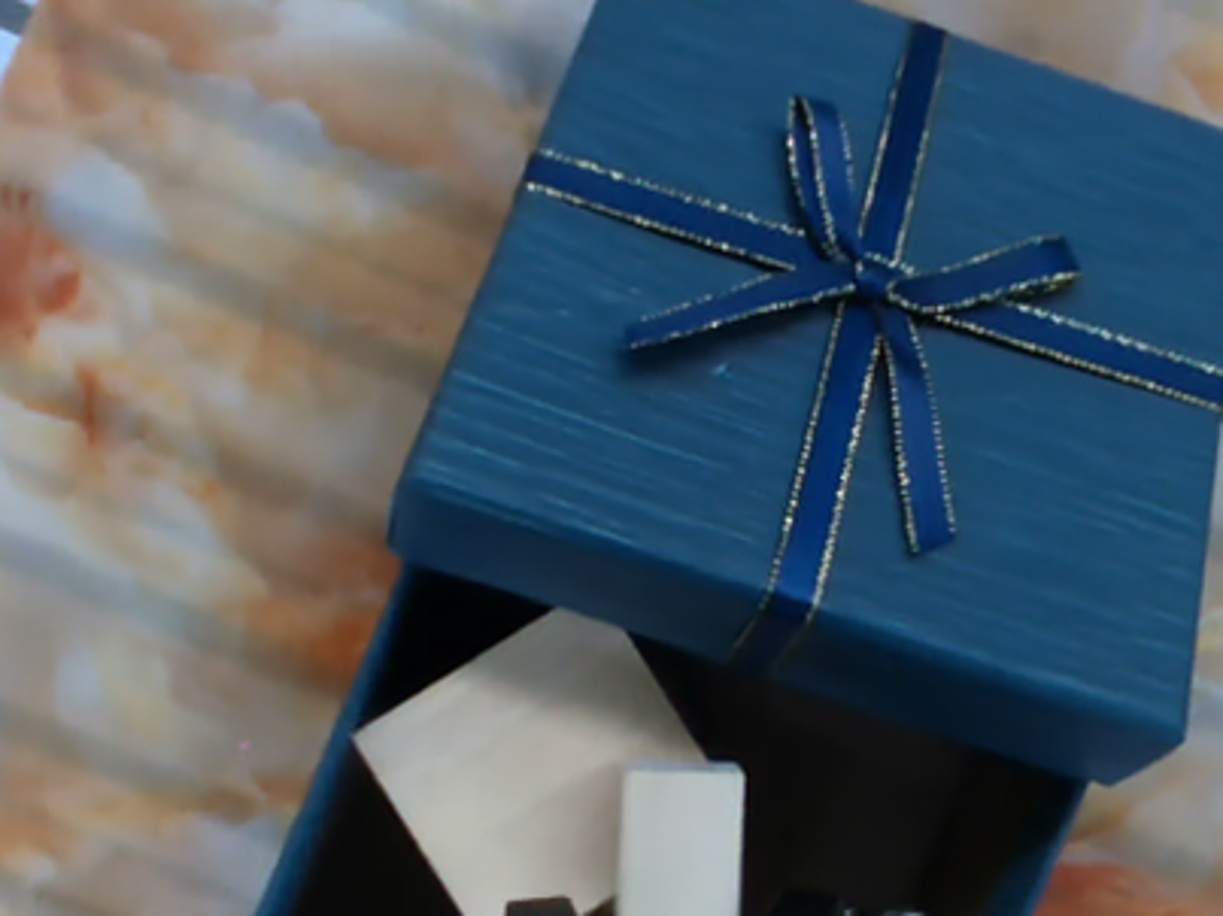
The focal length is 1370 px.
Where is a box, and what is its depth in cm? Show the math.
Position in the image: (605, 495)
Opposite edges: (501, 238), (1212, 475)
Apparent span = √((1212 - 501)² + (475 - 238)²) = 749 px
Real span ≈ 14.8 cm
Depth = focal length · real span / apparent span = 1370 · 14.8 / 749 = 27.1 cm
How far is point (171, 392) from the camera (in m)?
0.34
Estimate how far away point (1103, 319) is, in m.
0.28
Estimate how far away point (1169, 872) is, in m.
0.36
